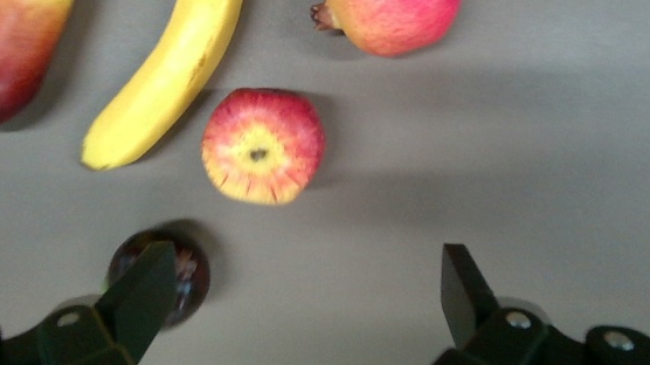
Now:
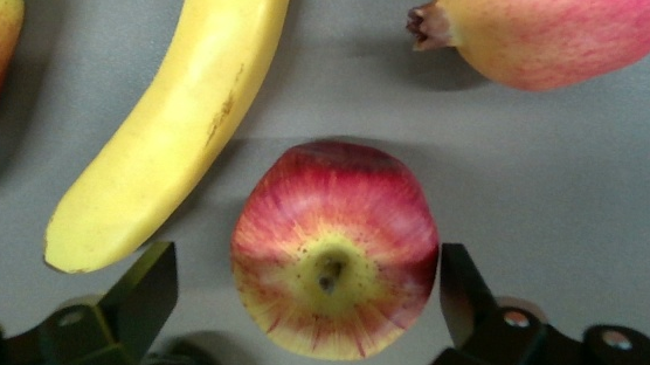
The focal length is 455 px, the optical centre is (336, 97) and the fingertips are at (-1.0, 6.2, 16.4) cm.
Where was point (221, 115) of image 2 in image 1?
[198, 66]
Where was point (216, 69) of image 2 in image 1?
[195, 39]
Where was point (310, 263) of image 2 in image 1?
[246, 145]
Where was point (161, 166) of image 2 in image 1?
[160, 98]
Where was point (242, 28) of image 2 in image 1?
[212, 15]
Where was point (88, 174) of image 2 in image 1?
[112, 103]
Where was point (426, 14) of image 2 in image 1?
[318, 9]
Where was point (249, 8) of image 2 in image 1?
[216, 3]
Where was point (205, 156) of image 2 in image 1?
[188, 92]
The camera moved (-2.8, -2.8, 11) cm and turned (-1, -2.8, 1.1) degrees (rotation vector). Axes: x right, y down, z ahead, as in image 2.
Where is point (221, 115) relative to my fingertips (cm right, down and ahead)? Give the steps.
In image 1: (198, 66)
Lens distortion: small
Corrected for the turn = (198, 66) rotated by (1, 2.8, -1.1) degrees = (221, 61)
Parallax in y = 61 - 115 = -54 px
Pixels from centre = 61 - 97 = -36 px
Depth = (focal length · move down - pixels from centre · move ahead) / parallax = (455 · (-2.8) - (-36) · 11) / (-54) = (-1274 - (-396)) / (-54) = -878 / (-54) = 16.3 cm
Right of the camera = (x - centre x) · depth / focal length = (221 - 336) · 16.3 / 455 = -4.1 cm
Down from the camera = (y - centre y) · depth / focal length = (115 - 97) · 16.3 / 455 = 0.6 cm
Offset = (right, down, depth) - fingertips = (-4.1, 0.6, 16.3) - (-1.0, 6.2, 16.4) = (-3.1, -5.6, -0.1) cm
If I closed now, would that point be between the fingertips? no
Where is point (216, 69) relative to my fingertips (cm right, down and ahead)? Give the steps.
In image 1: (195, 39)
Lens distortion: small
Corrected for the turn = (195, 39) rotated by (1, 2.8, -1.1) degrees = (218, 34)
Parallax in y = 34 - 69 = -35 px
Pixels from centre = 34 - 97 = -63 px
Depth = (focal length · move down - pixels from centre · move ahead) / parallax = (455 · (-2.8) - (-63) · 11) / (-35) = (-1274 - (-693)) / (-35) = -581 / (-35) = 16.6 cm
Right of the camera = (x - centre x) · depth / focal length = (216 - 336) · 16.6 / 455 = -4.4 cm
Down from the camera = (y - centre y) · depth / focal length = (69 - 97) · 16.6 / 455 = -1.0 cm
Offset = (right, down, depth) - fingertips = (-4.4, -1.0, 16.6) - (-1.0, 6.2, 16.4) = (-3.4, -7.2, 0.2) cm
If I closed now, would that point be between the fingertips? no
